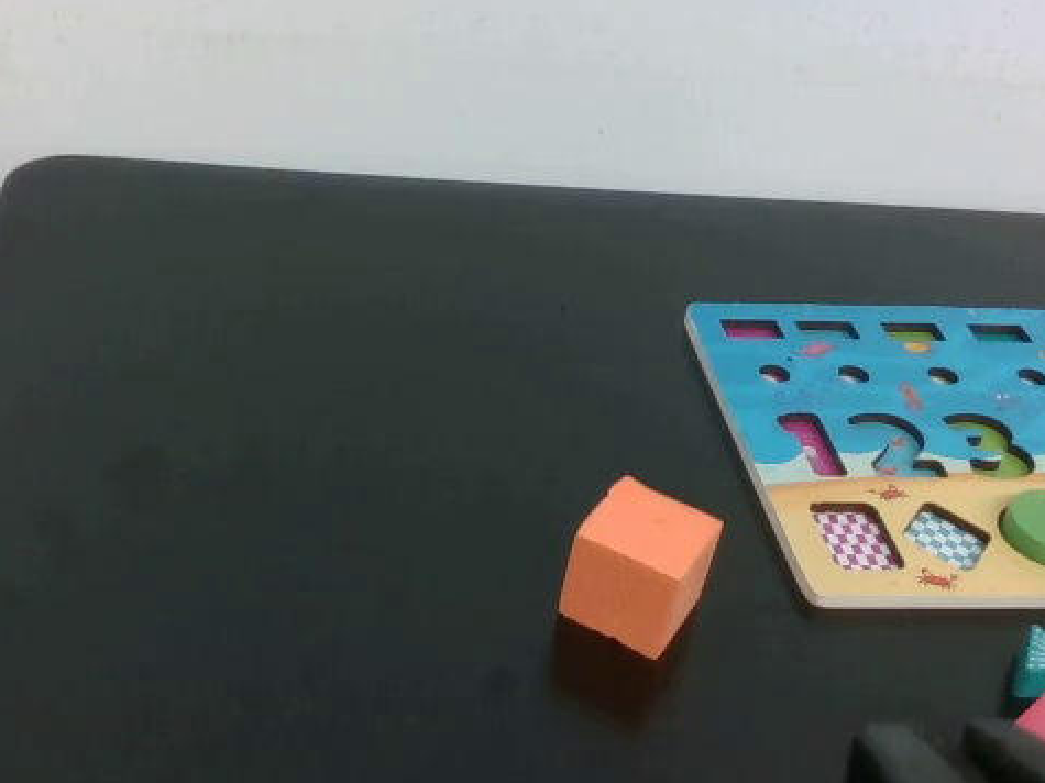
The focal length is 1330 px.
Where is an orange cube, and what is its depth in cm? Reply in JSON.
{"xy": [641, 555], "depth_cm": 38.1}
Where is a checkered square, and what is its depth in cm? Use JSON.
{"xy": [856, 535], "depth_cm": 44.5}
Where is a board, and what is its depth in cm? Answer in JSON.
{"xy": [894, 429], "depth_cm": 49.8}
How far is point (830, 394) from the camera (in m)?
0.514
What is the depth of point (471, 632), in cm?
39.5
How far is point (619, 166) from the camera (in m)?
0.675
